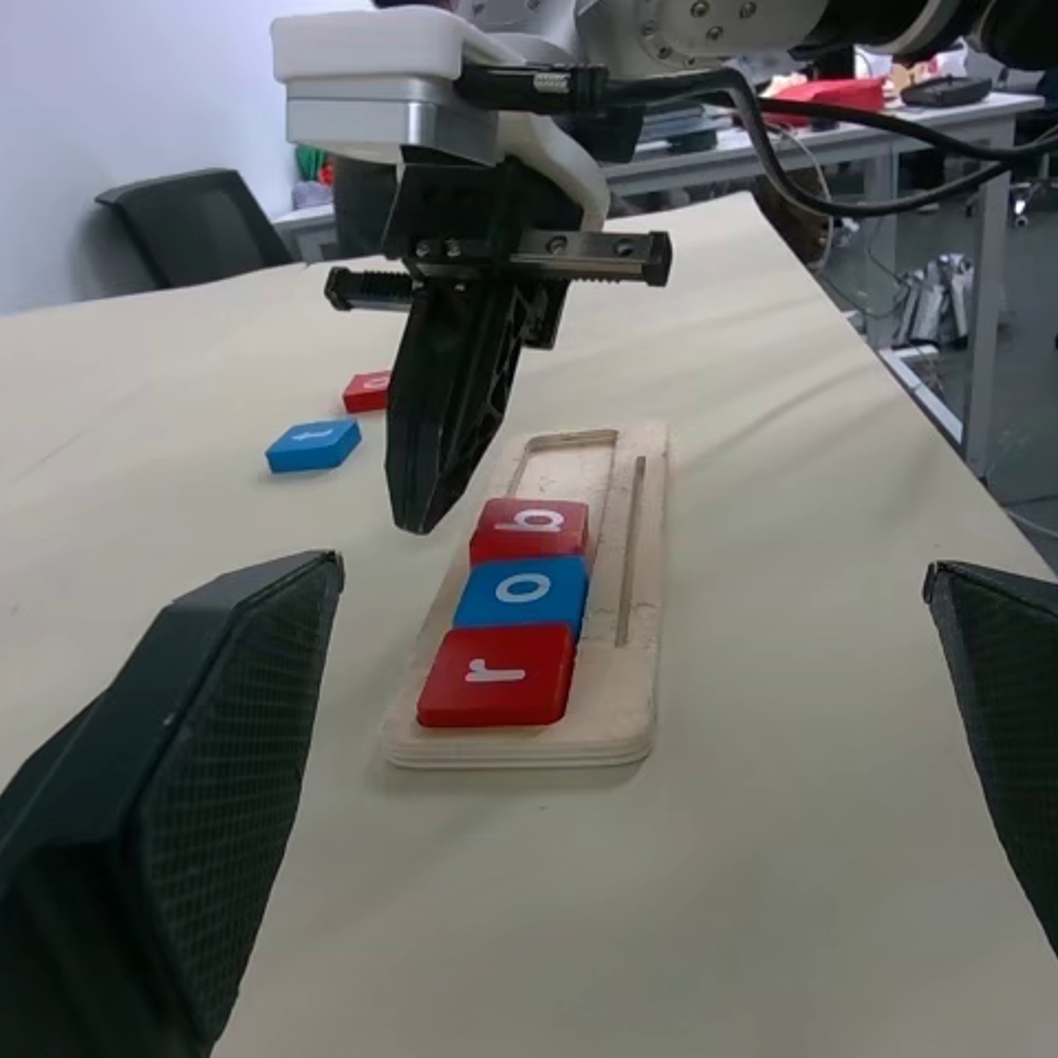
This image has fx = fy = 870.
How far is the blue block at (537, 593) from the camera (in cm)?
23.2
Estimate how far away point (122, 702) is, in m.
0.065
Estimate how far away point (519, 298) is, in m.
0.239
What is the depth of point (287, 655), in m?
0.083
